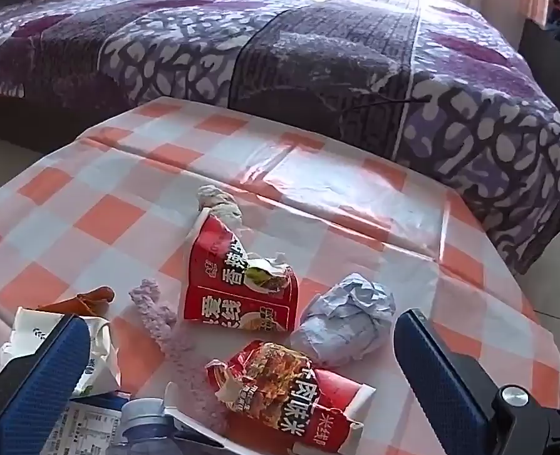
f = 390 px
Q1. Please compare the surface at (156,361) and the surface at (424,200) and say which is nearer to the camera.
A1. The surface at (156,361).

Q2. i need the depth for the surface at (74,184)
A2. About 15.4 inches.

Q3. Depth reading at the surface at (394,421)?
A3. About 9.3 inches.

Q4. What's the distance from my viewpoint to the surface at (549,303)?
A4. About 25.7 inches.

Q5. Check which of the surface at (352,393) and the surface at (153,445) is farther from the camera.
A5. The surface at (352,393).

